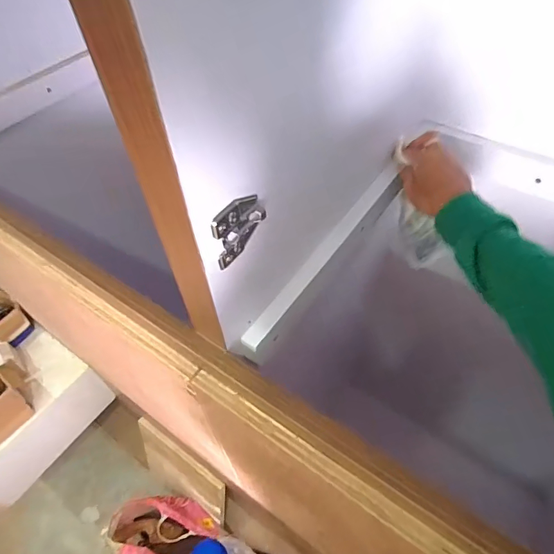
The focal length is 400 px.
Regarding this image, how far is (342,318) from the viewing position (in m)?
1.206

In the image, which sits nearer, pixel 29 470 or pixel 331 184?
pixel 331 184

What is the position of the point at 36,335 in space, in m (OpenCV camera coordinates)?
(-0.665, 0.161, 1.106)

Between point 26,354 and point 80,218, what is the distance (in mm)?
439

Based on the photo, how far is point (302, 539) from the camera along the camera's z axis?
3.850 ft

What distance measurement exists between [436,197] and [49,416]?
104.6 centimetres

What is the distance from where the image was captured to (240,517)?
3.872 ft

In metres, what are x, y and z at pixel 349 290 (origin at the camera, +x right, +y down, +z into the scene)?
(0.214, 0.041, 1.182)

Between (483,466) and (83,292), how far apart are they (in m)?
1.197

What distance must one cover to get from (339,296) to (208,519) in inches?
29.13

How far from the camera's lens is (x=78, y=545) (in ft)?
4.071

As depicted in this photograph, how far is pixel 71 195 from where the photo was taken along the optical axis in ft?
2.998

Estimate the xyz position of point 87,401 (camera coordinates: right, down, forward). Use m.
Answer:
(-0.535, 0.350, 1.124)

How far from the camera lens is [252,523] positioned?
1.182 metres

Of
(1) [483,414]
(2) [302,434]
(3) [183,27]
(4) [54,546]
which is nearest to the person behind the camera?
(3) [183,27]

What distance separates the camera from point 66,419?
3.542 ft

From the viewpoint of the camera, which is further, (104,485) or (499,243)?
(104,485)

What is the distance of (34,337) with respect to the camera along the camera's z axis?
3.630 ft

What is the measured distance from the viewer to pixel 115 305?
0.461m

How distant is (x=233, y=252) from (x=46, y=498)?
1.503 m

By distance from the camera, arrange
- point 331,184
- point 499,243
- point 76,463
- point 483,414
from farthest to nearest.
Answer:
point 76,463
point 483,414
point 331,184
point 499,243

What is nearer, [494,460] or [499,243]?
[499,243]

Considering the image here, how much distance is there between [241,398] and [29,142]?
75.9cm
